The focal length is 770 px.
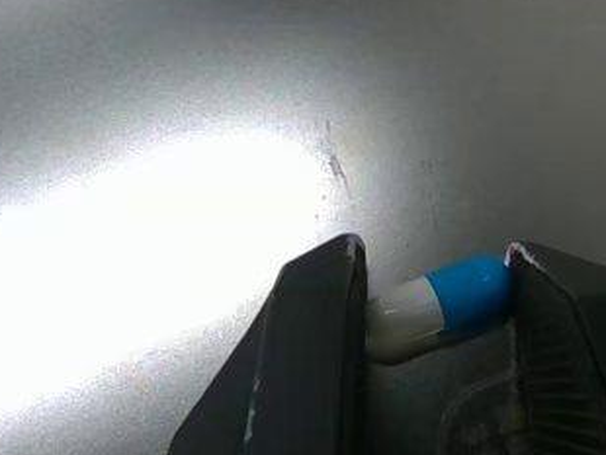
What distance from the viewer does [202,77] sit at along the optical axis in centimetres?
11.8

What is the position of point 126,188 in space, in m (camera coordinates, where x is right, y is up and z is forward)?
(-0.025, 0.006, 0.112)

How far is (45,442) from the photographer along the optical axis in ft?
0.330

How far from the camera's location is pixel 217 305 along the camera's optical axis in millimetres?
106

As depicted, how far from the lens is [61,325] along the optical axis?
10.6 cm

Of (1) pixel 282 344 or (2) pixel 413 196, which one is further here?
(2) pixel 413 196

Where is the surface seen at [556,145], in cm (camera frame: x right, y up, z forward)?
(3.8, 1.2, 11.2)

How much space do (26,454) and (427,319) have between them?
0.053 meters

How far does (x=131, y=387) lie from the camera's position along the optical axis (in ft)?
0.337

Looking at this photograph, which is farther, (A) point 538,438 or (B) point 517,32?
(B) point 517,32

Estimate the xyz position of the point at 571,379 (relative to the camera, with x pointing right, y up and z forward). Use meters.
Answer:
(0.026, -0.015, 0.072)

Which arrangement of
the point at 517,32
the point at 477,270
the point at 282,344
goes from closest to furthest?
the point at 282,344 < the point at 477,270 < the point at 517,32

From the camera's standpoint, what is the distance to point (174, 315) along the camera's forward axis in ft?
0.348

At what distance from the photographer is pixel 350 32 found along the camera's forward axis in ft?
0.394

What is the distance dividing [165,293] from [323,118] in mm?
35

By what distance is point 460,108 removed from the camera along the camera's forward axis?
0.377ft

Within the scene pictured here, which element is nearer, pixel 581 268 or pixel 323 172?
pixel 581 268

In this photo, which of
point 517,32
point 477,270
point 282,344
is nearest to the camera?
point 282,344

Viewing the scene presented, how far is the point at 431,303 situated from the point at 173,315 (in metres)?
0.035

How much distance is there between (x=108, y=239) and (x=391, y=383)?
1.74 inches

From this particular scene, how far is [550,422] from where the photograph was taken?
0.081 m

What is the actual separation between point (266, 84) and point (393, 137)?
2.1 centimetres
